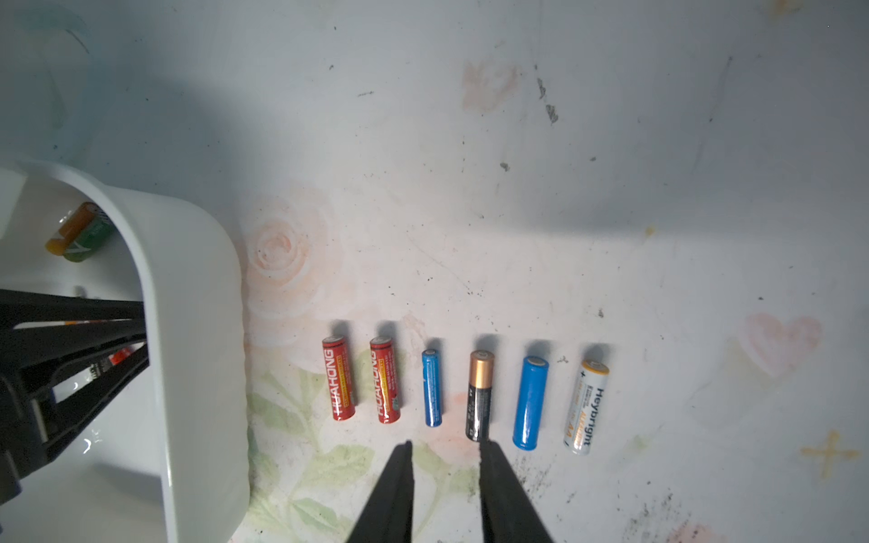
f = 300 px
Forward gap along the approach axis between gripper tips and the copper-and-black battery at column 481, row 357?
2.8 in forward.
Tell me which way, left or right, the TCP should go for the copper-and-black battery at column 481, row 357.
My answer: right.
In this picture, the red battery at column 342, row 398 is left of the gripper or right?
Left, as far as I can tell.
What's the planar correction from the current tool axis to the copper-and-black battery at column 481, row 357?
You'd move 1.0 in right and 1.0 in down.
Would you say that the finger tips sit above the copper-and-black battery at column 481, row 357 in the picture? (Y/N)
N.
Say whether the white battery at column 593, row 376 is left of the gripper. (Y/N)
N.
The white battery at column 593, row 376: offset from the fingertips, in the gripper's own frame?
Go 3.2 in right, 1.1 in down and 2.4 in forward.
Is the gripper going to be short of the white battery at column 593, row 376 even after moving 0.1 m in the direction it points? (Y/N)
N.
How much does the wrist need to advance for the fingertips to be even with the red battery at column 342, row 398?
Roughly 2.9 in.
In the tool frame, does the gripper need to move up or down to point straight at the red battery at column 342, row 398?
In the gripper's frame, the vertical direction toward the red battery at column 342, row 398 is down.
